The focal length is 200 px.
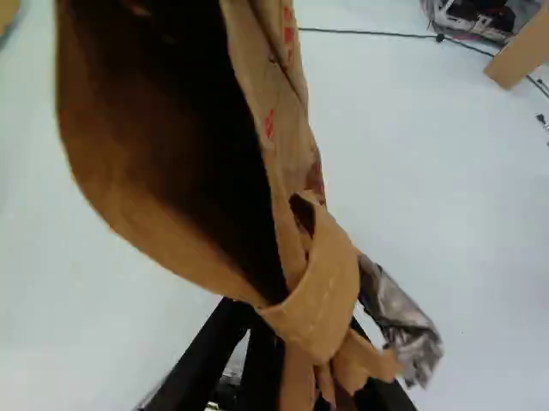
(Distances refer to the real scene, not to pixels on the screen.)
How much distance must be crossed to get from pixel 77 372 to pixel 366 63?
1934 millimetres

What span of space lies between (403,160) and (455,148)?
0.316 metres

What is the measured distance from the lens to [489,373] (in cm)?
79.1

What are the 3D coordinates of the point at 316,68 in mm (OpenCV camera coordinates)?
(186, -795, 1113)

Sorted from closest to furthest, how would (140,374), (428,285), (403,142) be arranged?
1. (140,374)
2. (428,285)
3. (403,142)

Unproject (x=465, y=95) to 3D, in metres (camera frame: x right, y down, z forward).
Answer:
(1.067, -0.691, 1.161)

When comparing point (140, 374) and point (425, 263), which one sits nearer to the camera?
point (140, 374)

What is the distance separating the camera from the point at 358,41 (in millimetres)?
1191

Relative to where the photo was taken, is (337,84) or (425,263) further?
(337,84)

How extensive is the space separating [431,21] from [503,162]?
102.2cm

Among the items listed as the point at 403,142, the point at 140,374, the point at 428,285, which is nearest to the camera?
the point at 140,374

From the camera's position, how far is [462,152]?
105.6 centimetres

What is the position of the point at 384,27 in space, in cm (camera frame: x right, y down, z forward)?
(63.5, -115.3, 123.7)

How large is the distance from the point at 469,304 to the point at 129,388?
4.534ft

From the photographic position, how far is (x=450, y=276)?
88.3cm

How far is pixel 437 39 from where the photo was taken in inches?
49.44

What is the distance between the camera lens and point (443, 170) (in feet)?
3.342

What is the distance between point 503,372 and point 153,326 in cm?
142.2

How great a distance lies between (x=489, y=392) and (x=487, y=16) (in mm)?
2063

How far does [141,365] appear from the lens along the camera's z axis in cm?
73.3

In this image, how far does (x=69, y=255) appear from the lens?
2.592 feet

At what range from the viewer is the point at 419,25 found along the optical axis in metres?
1.269

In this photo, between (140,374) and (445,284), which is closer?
(140,374)
